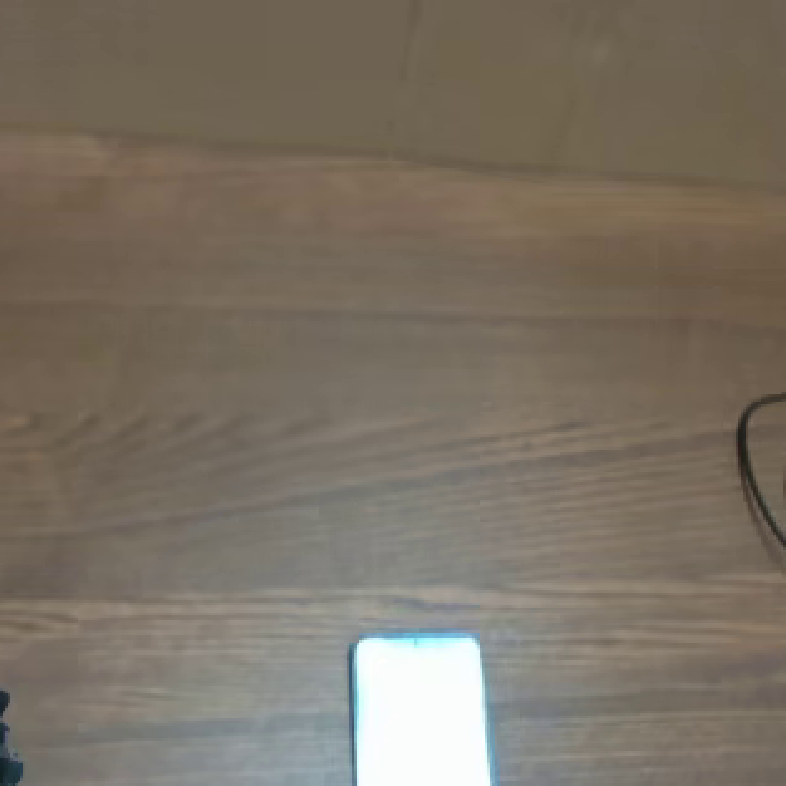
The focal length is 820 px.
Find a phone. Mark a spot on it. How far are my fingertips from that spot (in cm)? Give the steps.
Where the fingertips would meet: at (393, 741), depth ≈ 9.5 cm
Phone: at (425, 754), depth ≈ 44.8 cm
Forward = object depth − fingertip depth = 44.8 − 9.5 = 35.3 cm
Right of the fingertips ≈ 1.4 cm
Down from the fingertips ≈ 13.2 cm
Distance = √(forward² + right² + down²) = √(35.3² + 1.4² + 13.2²) = 37.7 cm
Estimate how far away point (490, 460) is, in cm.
55.6
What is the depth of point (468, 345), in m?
0.599
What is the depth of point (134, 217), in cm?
59.7
